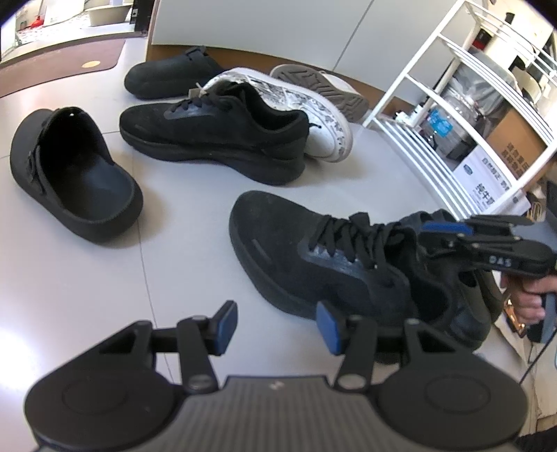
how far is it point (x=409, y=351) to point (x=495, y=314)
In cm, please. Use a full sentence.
The straight-line distance between point (x=409, y=351) and point (x=495, y=314) is 45.9 centimeters.
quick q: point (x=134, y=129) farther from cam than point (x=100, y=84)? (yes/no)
No.
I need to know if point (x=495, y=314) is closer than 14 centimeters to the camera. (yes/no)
No.
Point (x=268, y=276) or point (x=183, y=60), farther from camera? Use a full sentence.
Of point (x=268, y=276) and point (x=183, y=60), the one with the larger depth is point (x=183, y=60).
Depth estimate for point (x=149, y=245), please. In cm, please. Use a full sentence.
The camera is separated from point (x=149, y=245) by 26.6 centimeters.
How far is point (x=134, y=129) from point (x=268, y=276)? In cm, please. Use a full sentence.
From point (x=134, y=129) to point (x=268, y=276) it is 27.9 centimeters.
